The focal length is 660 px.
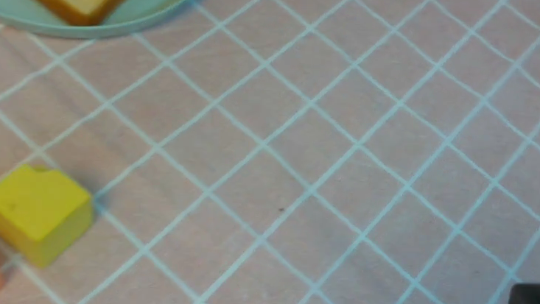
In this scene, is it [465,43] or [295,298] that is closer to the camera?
[295,298]

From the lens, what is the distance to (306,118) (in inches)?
17.81

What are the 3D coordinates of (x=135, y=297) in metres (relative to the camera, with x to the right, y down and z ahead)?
(-0.071, 0.077, 0.352)

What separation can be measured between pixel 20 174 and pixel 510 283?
30.0 cm

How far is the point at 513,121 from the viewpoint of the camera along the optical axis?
499mm

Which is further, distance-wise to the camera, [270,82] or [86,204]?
[270,82]

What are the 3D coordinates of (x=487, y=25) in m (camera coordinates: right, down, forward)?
(0.180, -0.105, 0.548)

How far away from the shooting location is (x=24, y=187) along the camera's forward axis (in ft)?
1.077

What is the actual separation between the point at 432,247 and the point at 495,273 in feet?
0.146

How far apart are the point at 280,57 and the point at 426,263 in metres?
0.176

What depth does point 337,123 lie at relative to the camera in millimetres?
457

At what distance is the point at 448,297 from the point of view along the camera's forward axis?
1.329 feet

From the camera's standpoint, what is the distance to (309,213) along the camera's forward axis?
0.411 meters

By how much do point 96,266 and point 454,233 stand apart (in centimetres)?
22.7

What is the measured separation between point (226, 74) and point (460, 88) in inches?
7.23

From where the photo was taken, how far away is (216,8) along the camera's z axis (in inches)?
19.06

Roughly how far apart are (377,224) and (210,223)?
0.108 metres

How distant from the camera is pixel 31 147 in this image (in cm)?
38.3

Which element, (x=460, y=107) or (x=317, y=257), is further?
(x=460, y=107)

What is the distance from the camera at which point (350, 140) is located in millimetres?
453

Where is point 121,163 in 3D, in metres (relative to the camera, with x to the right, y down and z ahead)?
(-0.087, 0.007, 0.393)
